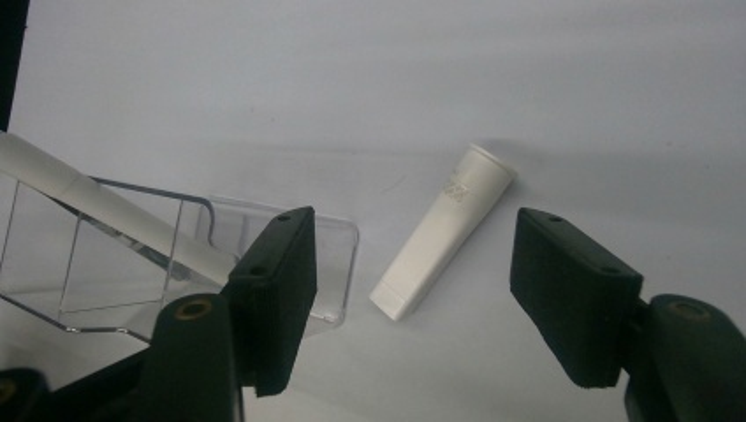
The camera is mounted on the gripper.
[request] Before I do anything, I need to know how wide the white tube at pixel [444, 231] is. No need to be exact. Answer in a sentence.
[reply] A grasp on the white tube at pixel [444, 231] requires a jaw opening of about 21 mm.
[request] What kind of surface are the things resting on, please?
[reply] A plain white or light grey surface
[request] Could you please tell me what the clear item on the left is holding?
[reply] A long white tube-like object
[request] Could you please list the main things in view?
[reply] Two white tube-like items, a clear container, black gripper fingers
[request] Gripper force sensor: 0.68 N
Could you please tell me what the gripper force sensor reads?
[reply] The gripper force sensor reads 0.68 N.
